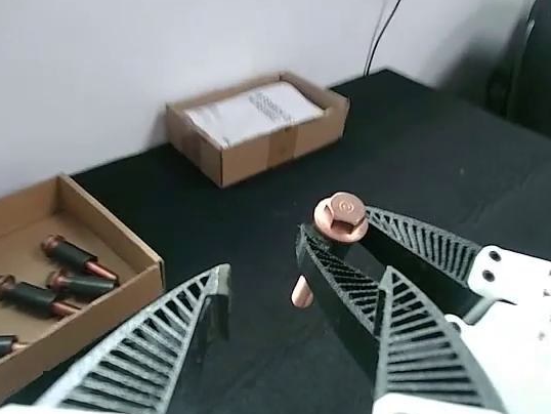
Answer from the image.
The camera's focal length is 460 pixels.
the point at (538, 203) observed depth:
53.2 cm
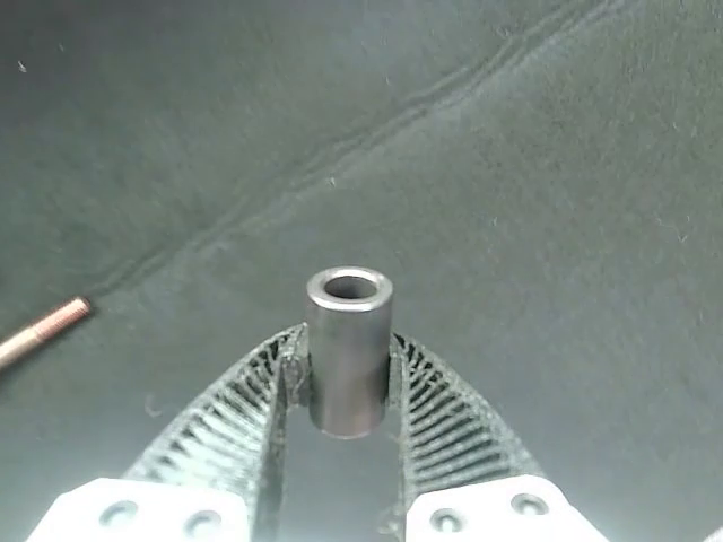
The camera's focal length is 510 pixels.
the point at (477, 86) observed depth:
30.4 cm
